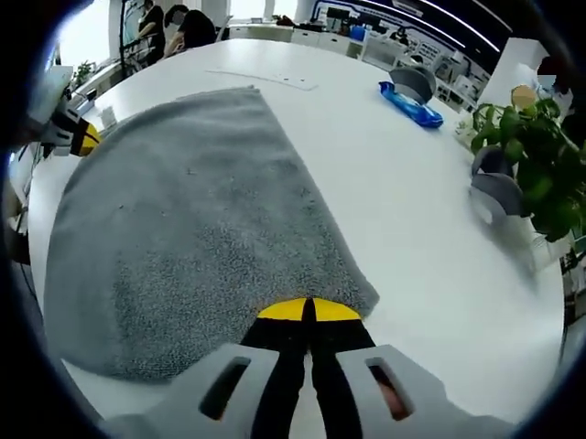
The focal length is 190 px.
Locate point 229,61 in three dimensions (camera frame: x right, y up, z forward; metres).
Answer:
(-0.202, 0.421, 0.381)

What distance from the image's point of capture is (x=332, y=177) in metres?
0.185

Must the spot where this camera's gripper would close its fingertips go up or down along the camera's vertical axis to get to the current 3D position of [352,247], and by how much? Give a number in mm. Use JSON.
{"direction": "up", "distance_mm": 29}

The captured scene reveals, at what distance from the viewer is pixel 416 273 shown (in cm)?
14.4

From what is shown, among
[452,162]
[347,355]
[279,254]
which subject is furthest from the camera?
[452,162]

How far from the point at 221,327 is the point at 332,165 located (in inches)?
6.87

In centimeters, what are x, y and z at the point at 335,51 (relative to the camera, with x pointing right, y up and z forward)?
(41.0, 203.3, 175.6)

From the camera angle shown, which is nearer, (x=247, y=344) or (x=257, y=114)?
(x=247, y=344)

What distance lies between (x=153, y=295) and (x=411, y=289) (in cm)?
19.6

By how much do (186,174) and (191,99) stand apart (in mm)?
159

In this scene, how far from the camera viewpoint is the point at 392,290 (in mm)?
133

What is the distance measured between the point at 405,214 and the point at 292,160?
123 mm

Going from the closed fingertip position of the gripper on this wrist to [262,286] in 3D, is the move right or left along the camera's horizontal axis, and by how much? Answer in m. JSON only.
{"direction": "left", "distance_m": 0.036}

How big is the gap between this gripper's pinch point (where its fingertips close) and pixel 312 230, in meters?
0.046

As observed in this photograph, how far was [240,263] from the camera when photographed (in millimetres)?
117

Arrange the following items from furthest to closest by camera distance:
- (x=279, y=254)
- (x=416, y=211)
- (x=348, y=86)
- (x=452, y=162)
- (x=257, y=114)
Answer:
(x=348, y=86)
(x=452, y=162)
(x=257, y=114)
(x=416, y=211)
(x=279, y=254)

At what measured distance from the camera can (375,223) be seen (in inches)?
6.50

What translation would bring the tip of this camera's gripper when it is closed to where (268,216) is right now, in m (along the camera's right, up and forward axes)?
(-0.036, 0.054, 0.012)

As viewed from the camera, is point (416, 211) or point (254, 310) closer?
point (254, 310)

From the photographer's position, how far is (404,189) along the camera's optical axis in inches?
7.77

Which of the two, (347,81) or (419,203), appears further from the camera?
(347,81)

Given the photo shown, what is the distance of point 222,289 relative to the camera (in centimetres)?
10.7

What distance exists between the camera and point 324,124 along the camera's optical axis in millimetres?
238

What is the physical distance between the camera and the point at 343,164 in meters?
0.200

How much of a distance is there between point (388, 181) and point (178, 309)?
0.742 feet

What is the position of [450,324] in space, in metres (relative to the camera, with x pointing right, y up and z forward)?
(0.139, -0.103, 0.119)

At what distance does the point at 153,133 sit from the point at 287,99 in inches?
8.02
